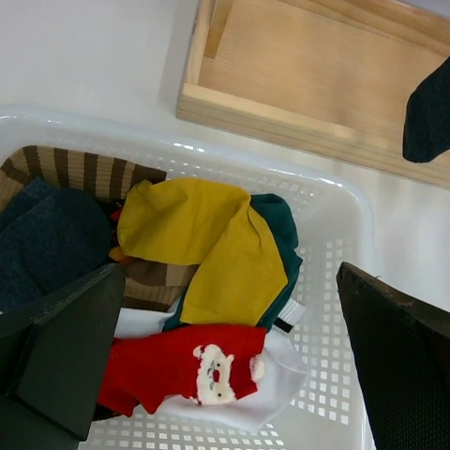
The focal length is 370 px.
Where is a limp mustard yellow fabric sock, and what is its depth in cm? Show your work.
Pixel: (185, 220)
Opposite edges: (154, 184), (262, 314)
Apparent span = √((262 − 154)² + (314 − 184)²) = 169 px
Real span ≈ 15.5 cm
Distance = focal length × real span ÷ apparent span = 370 × 15.5 ÷ 169 = 33.9 cm
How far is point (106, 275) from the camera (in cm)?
13.1
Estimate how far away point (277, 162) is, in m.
0.327
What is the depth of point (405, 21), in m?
0.512
